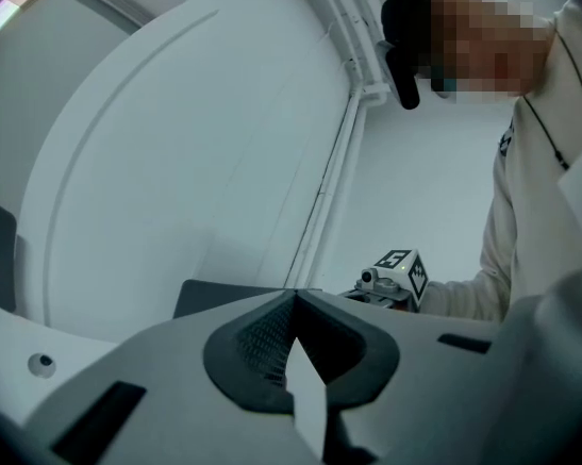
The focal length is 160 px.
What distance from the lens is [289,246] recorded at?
907 mm

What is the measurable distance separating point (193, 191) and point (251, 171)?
25.0 centimetres

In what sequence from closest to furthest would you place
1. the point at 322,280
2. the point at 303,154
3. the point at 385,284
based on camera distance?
1. the point at 385,284
2. the point at 303,154
3. the point at 322,280

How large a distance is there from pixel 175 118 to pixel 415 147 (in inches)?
60.15

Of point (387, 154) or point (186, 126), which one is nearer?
point (186, 126)

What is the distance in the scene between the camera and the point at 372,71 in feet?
2.933

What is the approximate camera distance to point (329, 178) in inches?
39.07

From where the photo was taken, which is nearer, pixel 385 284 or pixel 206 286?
pixel 385 284

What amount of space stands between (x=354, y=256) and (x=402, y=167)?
77.8 centimetres

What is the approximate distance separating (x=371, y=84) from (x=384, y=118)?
1.160ft

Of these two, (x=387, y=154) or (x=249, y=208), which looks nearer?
(x=249, y=208)

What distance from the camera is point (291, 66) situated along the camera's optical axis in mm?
603

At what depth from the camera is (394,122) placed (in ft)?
3.691

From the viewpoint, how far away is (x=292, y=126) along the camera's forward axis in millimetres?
722

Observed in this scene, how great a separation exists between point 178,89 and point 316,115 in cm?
79.8

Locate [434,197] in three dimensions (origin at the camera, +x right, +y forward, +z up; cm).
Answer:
(96.0, 83.8, 21.1)

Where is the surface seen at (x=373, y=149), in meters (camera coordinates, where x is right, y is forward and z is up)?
(0.725, 1.185, 0.710)

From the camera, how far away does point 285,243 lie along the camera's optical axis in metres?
0.876

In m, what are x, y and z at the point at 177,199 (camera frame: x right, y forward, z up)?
(-0.357, 0.437, 0.096)

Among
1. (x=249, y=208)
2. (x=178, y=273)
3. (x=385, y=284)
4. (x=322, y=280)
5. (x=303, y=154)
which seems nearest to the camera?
(x=385, y=284)

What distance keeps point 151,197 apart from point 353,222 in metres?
1.146

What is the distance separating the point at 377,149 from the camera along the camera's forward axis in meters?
1.168

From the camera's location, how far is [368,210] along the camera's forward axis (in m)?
1.090
